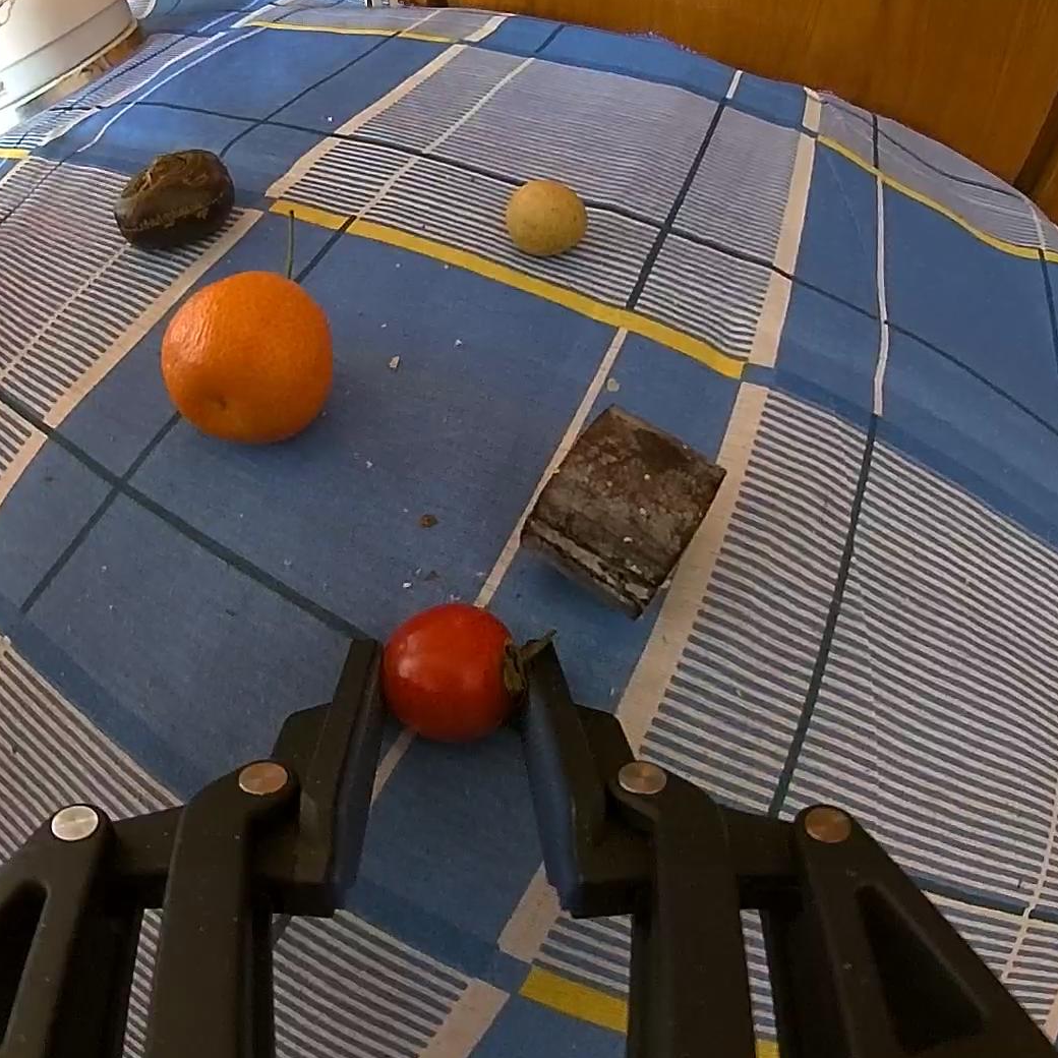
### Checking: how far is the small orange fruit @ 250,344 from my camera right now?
12.5 cm.

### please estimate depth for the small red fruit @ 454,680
10.4 cm.

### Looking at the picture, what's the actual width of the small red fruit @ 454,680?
2.5 cm.

